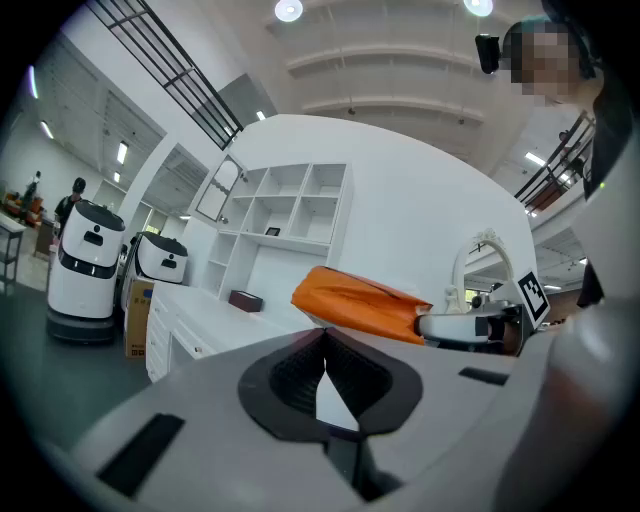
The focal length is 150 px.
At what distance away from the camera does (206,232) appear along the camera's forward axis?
157.2 centimetres

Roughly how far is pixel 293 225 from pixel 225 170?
823 mm

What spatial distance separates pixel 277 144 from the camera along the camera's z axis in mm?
1693

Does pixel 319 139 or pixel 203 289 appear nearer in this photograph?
pixel 203 289

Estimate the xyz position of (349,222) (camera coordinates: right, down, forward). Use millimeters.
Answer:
(210, -238, 1097)

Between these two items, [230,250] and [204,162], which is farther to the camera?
[204,162]

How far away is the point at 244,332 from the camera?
579 millimetres

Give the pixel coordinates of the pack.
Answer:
(354, 303)

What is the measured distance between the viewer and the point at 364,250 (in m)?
1.008

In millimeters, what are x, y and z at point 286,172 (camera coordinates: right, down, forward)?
(-299, -705, 1185)

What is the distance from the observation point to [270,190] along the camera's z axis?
4.096ft

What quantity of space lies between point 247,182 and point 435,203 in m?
1.645

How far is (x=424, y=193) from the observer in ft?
3.283

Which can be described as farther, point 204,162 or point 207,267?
point 204,162

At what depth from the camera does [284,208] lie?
46.97 inches

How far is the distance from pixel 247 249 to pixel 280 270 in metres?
0.314

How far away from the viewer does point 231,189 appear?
1.151m

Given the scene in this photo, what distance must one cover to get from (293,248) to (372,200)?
706 mm
